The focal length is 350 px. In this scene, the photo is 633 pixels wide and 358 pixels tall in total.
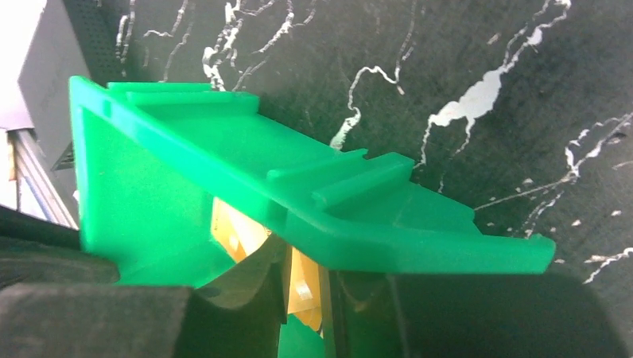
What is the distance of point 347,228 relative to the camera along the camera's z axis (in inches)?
3.22

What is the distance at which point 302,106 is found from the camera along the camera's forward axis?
172mm

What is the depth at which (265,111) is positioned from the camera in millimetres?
188

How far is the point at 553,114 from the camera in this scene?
0.372 feet

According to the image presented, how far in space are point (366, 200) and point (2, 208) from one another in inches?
6.70

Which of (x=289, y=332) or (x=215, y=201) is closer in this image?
(x=289, y=332)

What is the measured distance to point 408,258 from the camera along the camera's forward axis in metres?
0.082

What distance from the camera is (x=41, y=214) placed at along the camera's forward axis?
1.596 feet

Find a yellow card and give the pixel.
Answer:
[304, 279]

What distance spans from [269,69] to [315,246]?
122 mm

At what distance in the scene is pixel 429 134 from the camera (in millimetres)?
138

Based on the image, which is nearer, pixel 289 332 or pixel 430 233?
pixel 430 233

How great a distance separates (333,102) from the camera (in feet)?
0.528

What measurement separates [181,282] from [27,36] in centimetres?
41.1

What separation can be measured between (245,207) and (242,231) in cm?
10.0

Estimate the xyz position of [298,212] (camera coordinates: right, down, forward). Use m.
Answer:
(-0.004, 0.008, 0.086)

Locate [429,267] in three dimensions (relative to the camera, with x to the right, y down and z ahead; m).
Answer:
(0.027, 0.021, 0.082)

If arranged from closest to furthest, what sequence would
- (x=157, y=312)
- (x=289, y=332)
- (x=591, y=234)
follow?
(x=157, y=312) → (x=591, y=234) → (x=289, y=332)
